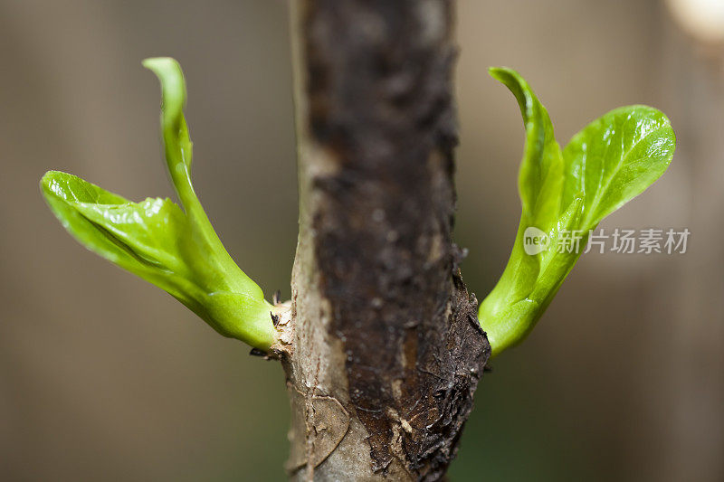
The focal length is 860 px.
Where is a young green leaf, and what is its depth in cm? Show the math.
Position in the image: (166, 231)
Edges: (144, 63), (261, 348)
Apparent size = sqrt((261 - 144)**2 + (348 - 63)**2) = 308 px
True size ~ 2.7 cm
Depth = focal length * true size / apparent size = 860 * 2.7 / 308 = 7.5 cm
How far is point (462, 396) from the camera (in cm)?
7.5
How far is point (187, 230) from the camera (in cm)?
7.5
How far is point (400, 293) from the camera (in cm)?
6.5
